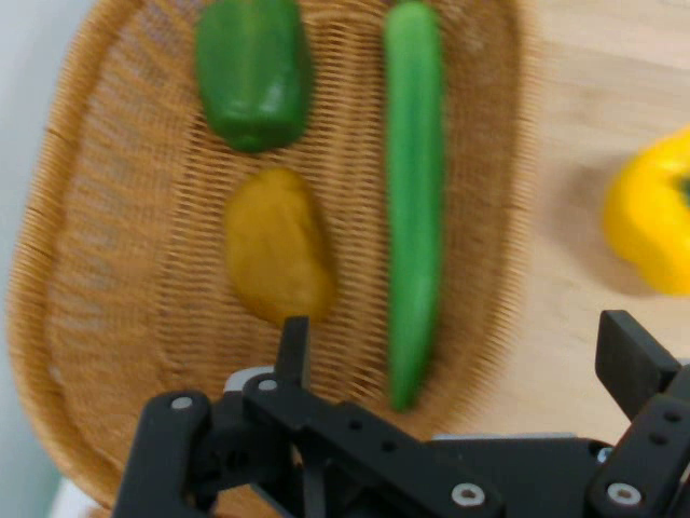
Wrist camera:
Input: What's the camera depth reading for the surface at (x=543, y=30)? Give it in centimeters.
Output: 40.1
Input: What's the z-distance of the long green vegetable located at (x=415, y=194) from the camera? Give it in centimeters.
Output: 34.6
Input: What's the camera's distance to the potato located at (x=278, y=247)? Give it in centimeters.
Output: 33.3
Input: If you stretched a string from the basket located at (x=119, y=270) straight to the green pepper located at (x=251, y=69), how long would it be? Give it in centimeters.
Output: 13.5
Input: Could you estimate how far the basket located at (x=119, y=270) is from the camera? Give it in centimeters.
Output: 37.1
